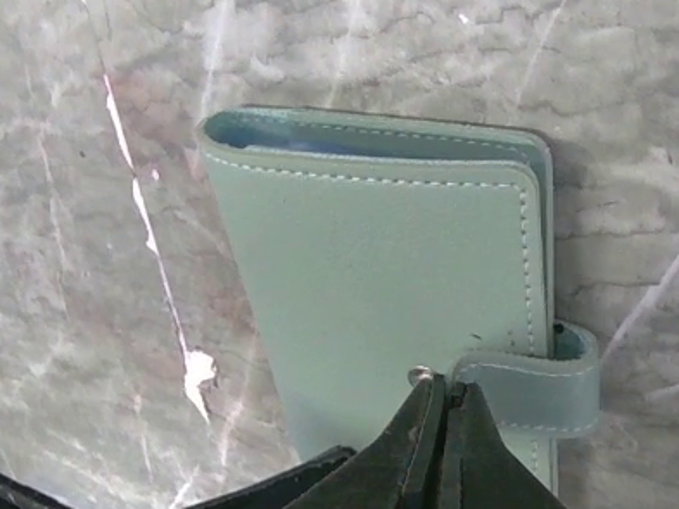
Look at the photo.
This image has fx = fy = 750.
which is nearer, the spot at (123, 371) or the spot at (196, 113)
The spot at (196, 113)
Checking: how far is the spot at (519, 433) from my camera right now in m?
0.16 m
Between the spot at (541, 378) and the spot at (121, 470), which is at greater depth?
The spot at (121, 470)
Depth-wise, the spot at (645, 494) or the spot at (595, 12): which comes first?
The spot at (595, 12)
Estimate, in the real 3D scene, the distance from the spot at (519, 433) to the spot at (123, 371). Use m.
0.16 m
Please give distance of the spot at (645, 494) from the spot at (196, 113). Use m.
0.14 m
